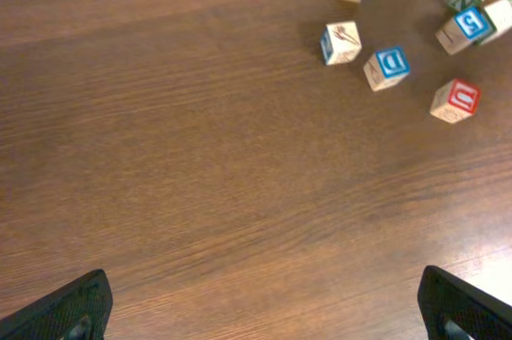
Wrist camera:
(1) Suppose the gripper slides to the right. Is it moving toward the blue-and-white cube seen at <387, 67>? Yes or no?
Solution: Yes
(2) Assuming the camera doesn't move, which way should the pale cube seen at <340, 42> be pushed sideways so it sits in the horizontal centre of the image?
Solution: Left
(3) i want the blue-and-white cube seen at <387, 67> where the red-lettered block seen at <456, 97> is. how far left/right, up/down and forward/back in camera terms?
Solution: Right: 7.1 cm, then down: 2.9 cm, then forward: 0.2 cm
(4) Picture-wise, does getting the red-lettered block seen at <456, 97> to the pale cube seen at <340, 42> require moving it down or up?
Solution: Up
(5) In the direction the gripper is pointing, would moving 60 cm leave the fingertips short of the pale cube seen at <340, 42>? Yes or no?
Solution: No
